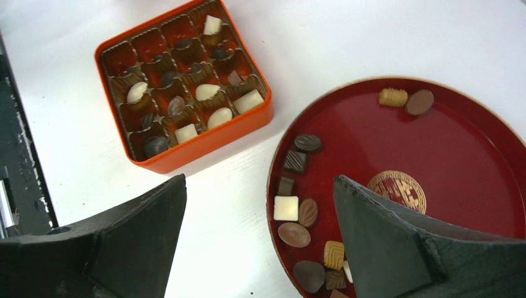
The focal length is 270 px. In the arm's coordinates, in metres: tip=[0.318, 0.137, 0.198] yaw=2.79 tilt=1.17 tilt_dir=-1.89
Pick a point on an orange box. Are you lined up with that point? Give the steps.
Orange box: at (186, 158)
Where the gripper would land if lowered straight down: (270, 204)
Error right in the picture ≈ -0.105 m
Error up in the picture ≈ 0.056 m
Picture right, in the arm's axes = (cos(yaw), sin(yaw)) = (cos(2.79), sin(2.79)) = (-0.939, 0.344)
Picture up, in the arm's axes = (-sin(yaw), cos(yaw)) = (-0.344, -0.939)
Move = error right * picture right + error up * picture up = -0.105 * (-0.939, 0.344) + 0.056 * (-0.344, -0.939) = (0.079, -0.089) m
Goal = tip + move = (0.318, 0.137) + (0.079, -0.089) = (0.397, 0.048) m
Distance to move = sqrt(0.079^2 + (-0.089)^2) = 0.119 m
Lined up (within 0.02 m)? 0.119 >= 0.02, so no
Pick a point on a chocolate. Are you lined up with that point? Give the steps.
Chocolate: at (208, 92)
Where the gripper would land if lowered straight down: (270, 204)
Error right in the picture ≈ -0.082 m
Error up in the picture ≈ 0.145 m
Picture right, in the arm's axes = (cos(yaw), sin(yaw)) = (cos(2.79), sin(2.79)) = (-0.939, 0.344)
Picture up, in the arm's axes = (-sin(yaw), cos(yaw)) = (-0.344, -0.939)
Move = error right * picture right + error up * picture up = -0.082 * (-0.939, 0.344) + 0.145 * (-0.344, -0.939) = (0.027, -0.164) m
Goal = tip + move = (0.318, 0.137) + (0.027, -0.164) = (0.345, -0.027) m
Distance to move = sqrt(0.027^2 + (-0.164)^2) = 0.166 m
Lined up (within 0.02 m)? 0.166 >= 0.02, so no
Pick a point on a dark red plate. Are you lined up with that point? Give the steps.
Dark red plate: at (471, 155)
Where the gripper would land if lowered straight down: (270, 204)
Error right in the picture ≈ 0.242 m
Error up in the picture ≈ 0.058 m
Picture right, in the arm's axes = (cos(yaw), sin(yaw)) = (cos(2.79), sin(2.79)) = (-0.939, 0.344)
Picture up, in the arm's axes = (-sin(yaw), cos(yaw)) = (-0.344, -0.939)
Move = error right * picture right + error up * picture up = 0.242 * (-0.939, 0.344) + 0.058 * (-0.344, -0.939) = (-0.247, 0.029) m
Goal = tip + move = (0.318, 0.137) + (-0.247, 0.029) = (0.071, 0.166) m
Distance to move = sqrt((-0.247)^2 + 0.029^2) = 0.249 m
Lined up (within 0.02 m)? 0.249 >= 0.02, so no
